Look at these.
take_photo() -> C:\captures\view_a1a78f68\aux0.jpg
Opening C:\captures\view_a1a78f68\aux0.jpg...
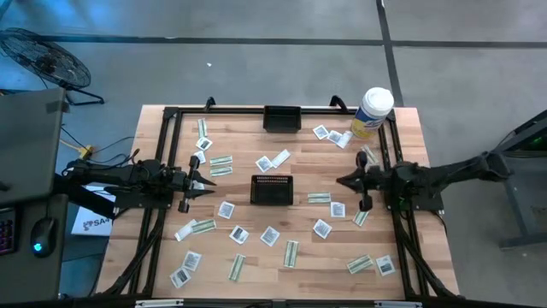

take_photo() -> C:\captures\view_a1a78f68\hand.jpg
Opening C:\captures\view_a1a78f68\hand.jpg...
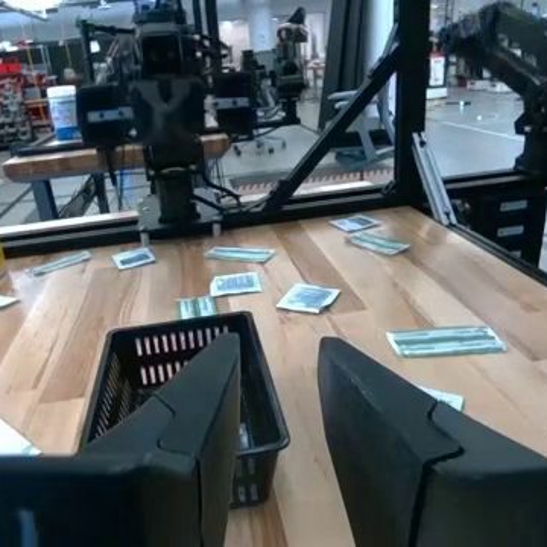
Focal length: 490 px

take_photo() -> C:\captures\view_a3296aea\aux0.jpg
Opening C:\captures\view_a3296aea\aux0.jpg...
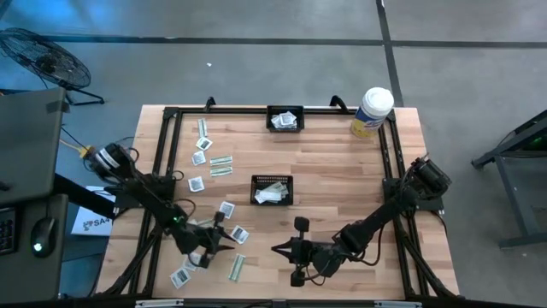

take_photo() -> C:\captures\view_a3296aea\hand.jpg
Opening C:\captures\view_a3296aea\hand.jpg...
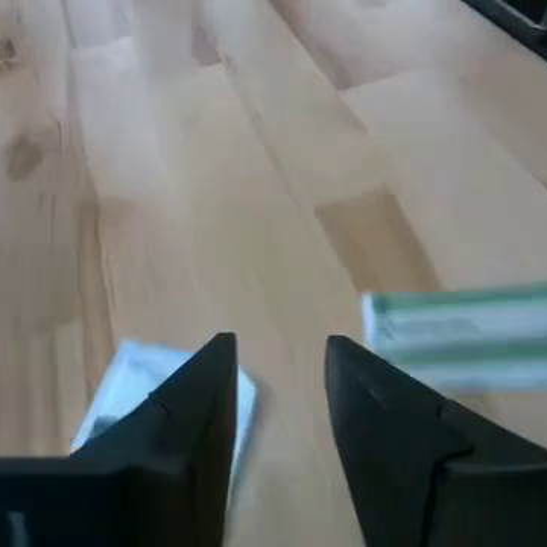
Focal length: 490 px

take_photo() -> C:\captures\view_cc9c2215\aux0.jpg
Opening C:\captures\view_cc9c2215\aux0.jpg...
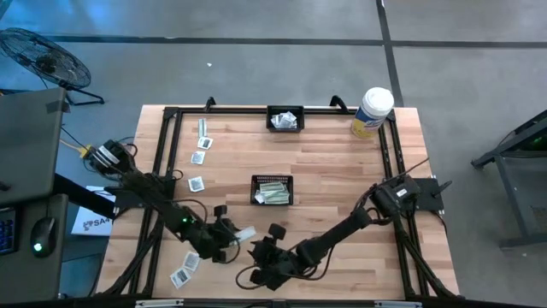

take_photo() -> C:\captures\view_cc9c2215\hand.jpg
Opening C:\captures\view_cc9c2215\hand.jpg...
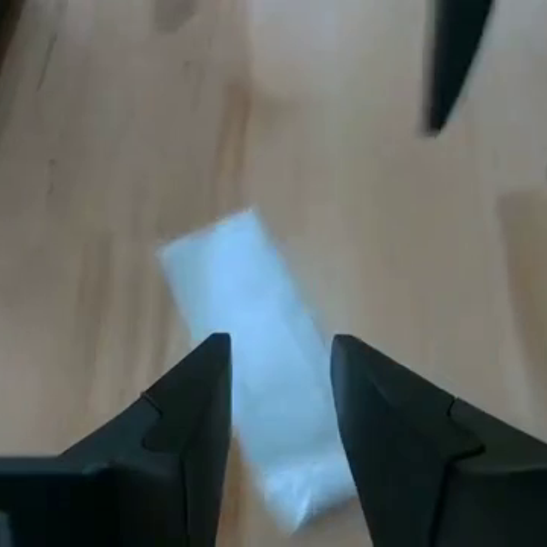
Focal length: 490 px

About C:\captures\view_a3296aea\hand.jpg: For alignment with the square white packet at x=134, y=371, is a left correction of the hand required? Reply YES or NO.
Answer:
YES
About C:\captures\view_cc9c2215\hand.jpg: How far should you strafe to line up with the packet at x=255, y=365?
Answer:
Just about 0.7 cm left.
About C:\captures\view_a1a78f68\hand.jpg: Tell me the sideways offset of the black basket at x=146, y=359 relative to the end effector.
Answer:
About 8.7 cm left.
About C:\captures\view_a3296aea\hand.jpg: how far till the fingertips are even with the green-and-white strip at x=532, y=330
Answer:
3.3 cm more.
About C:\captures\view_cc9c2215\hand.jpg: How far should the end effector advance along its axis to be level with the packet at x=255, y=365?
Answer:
Close to 1.9 cm.
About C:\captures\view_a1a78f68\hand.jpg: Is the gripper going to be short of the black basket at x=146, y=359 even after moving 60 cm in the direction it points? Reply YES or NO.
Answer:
NO
